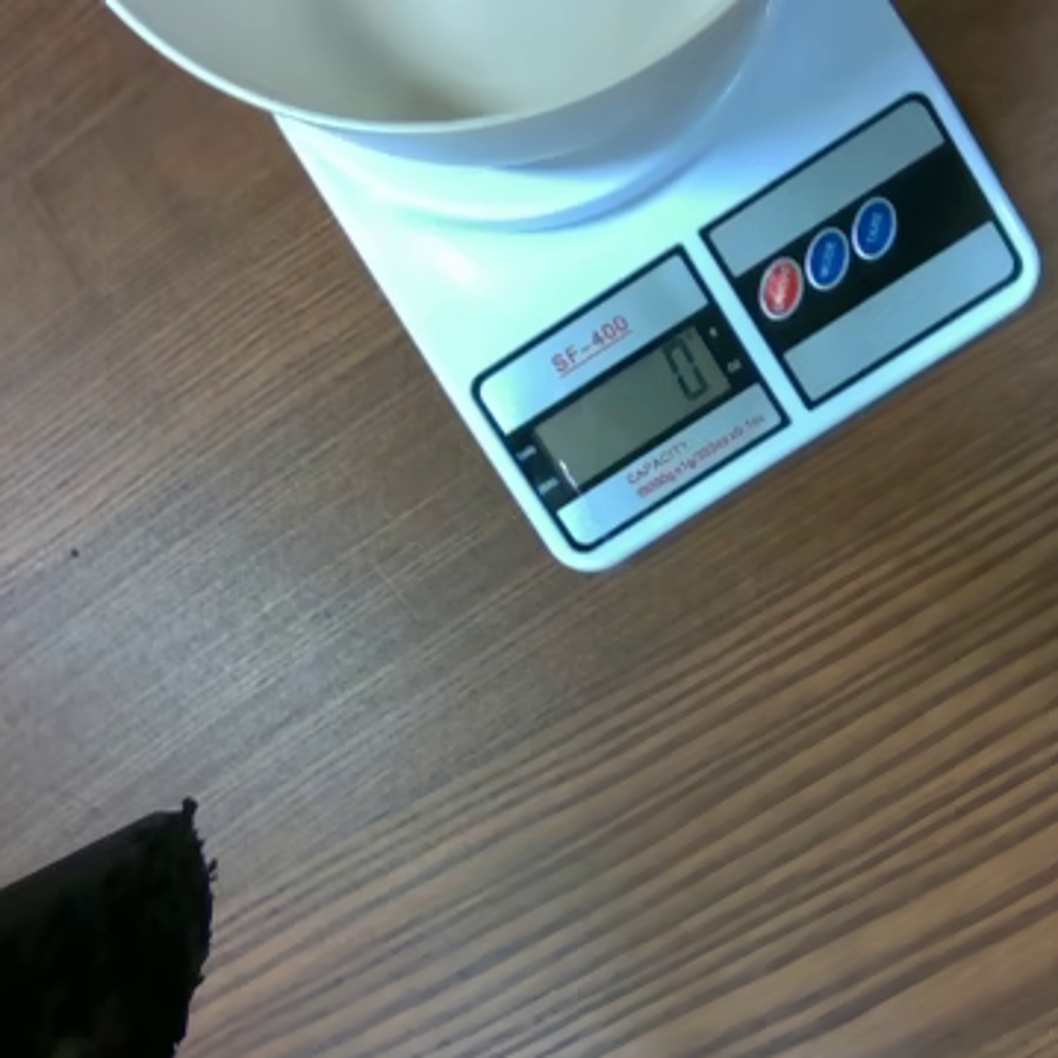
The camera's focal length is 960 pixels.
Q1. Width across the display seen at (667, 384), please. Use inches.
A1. 0.7 in

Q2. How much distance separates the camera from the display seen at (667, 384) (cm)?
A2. 25.5 cm

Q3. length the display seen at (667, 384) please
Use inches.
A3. 2.0 in

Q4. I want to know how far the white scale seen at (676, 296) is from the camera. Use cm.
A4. 25.2 cm

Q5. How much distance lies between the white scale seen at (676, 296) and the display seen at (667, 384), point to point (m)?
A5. 0.023 m

